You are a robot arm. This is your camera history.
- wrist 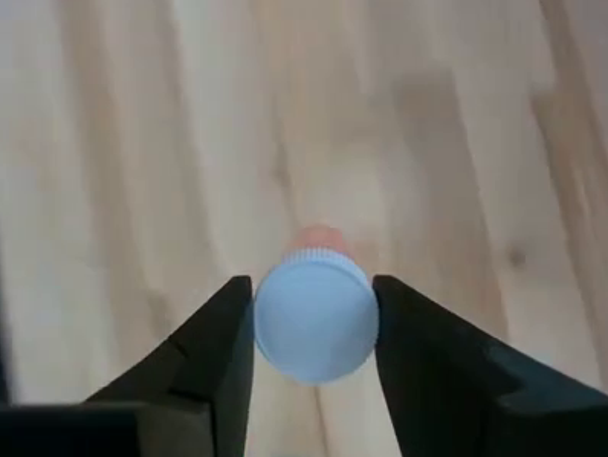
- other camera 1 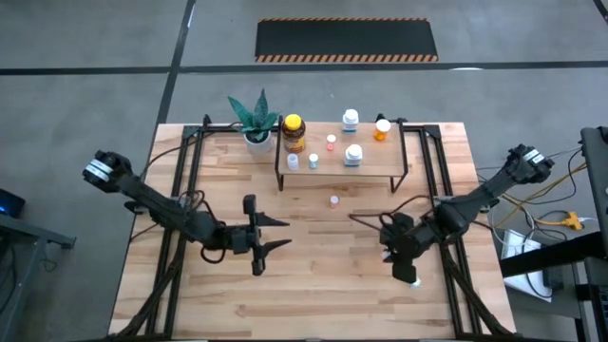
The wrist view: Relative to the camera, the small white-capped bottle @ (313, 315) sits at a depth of 4 inches.
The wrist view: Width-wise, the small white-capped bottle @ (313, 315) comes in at 1 inch.
